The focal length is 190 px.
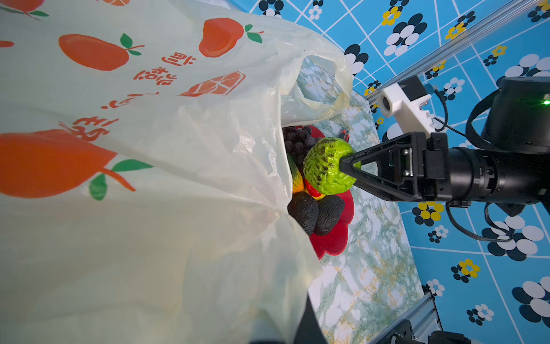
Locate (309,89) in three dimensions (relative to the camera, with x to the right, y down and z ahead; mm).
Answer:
(65, -190, 564)

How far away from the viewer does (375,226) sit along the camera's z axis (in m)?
0.56

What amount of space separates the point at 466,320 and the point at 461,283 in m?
0.09

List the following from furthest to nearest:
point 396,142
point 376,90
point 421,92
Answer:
point 376,90
point 421,92
point 396,142

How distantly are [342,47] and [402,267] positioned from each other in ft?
2.22

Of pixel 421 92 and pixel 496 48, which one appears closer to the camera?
pixel 421 92

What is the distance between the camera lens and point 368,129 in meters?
0.75

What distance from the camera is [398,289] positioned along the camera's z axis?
52.8 cm

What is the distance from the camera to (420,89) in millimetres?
239

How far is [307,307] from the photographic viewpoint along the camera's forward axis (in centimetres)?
6.6

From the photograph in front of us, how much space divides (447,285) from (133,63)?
35.97 inches

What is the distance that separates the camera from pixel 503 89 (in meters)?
0.19

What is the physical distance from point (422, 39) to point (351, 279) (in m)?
0.74

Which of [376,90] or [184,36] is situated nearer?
[184,36]

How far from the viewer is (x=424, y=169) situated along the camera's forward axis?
0.636 feet

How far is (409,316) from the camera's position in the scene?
0.52 m

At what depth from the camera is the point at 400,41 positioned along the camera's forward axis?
655 millimetres

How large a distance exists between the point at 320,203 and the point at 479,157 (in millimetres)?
233

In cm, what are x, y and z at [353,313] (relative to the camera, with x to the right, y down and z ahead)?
(13.5, 29.5, 39.5)

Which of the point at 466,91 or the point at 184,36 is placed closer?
the point at 184,36

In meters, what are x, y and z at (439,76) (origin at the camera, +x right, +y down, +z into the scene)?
(0.561, -0.283, 0.710)

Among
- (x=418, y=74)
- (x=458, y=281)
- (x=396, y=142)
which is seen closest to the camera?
(x=396, y=142)
